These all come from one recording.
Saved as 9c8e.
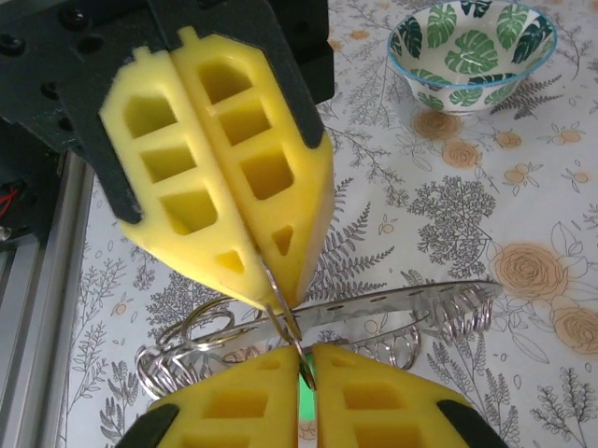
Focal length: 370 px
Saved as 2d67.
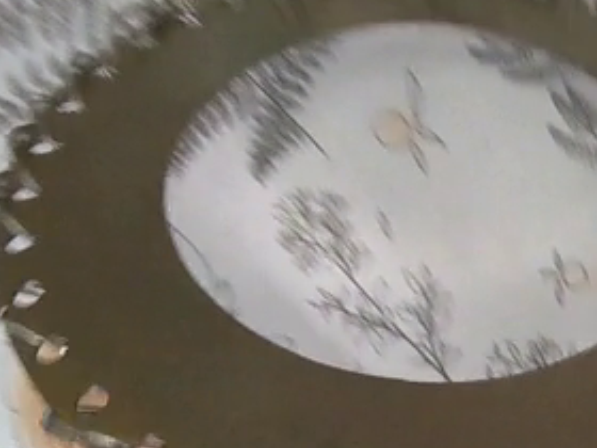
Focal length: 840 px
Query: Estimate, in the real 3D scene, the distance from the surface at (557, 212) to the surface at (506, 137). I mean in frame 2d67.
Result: 2.0 cm
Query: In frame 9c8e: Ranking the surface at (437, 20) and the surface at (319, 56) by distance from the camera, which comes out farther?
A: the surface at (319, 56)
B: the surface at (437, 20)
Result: B
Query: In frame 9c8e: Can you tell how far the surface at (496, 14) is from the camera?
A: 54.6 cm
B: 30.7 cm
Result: B
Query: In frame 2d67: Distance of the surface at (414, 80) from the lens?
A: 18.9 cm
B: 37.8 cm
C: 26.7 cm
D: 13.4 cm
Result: A
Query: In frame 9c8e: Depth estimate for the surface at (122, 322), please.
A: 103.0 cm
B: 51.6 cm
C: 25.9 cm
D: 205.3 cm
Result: C
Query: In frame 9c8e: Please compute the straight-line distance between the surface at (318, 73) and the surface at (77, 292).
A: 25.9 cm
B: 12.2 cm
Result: A
